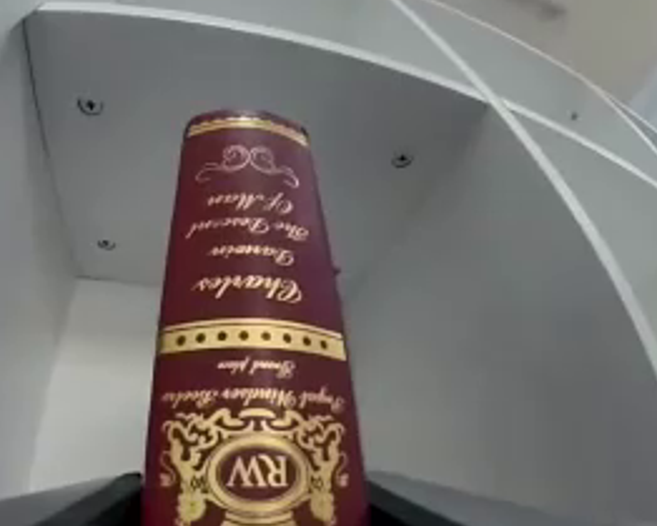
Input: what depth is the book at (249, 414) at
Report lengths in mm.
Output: 82mm
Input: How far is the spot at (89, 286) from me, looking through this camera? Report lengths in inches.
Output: 11.2in
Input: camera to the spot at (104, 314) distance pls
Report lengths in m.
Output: 0.279m
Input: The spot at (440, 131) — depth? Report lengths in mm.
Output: 238mm
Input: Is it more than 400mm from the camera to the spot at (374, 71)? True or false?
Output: False
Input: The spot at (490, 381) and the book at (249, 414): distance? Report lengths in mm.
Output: 159mm
